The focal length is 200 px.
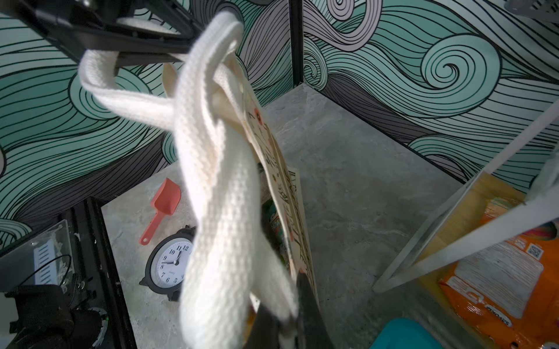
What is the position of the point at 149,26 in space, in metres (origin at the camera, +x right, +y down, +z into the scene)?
(-0.098, -0.096, 0.139)

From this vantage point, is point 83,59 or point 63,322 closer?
point 83,59

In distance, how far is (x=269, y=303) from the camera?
0.210 feet

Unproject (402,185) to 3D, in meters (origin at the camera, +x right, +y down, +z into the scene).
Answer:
(0.278, 0.031, 0.474)

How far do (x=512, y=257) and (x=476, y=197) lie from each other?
0.281 feet

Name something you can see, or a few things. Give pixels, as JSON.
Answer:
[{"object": "white strap", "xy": [220, 241]}]

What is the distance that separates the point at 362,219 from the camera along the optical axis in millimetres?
437

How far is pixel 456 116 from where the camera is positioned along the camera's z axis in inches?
17.11

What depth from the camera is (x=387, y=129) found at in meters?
0.584

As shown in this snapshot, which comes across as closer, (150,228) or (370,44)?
(150,228)

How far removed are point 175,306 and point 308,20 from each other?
76.4 cm

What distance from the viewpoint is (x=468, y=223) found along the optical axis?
0.254m

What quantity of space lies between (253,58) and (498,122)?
2.013 feet

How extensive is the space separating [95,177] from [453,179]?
90.0cm

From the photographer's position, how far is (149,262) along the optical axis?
0.384 meters

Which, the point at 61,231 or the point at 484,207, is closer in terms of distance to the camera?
the point at 484,207

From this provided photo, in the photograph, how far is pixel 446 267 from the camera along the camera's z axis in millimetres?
227

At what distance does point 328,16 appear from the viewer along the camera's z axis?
0.541 metres
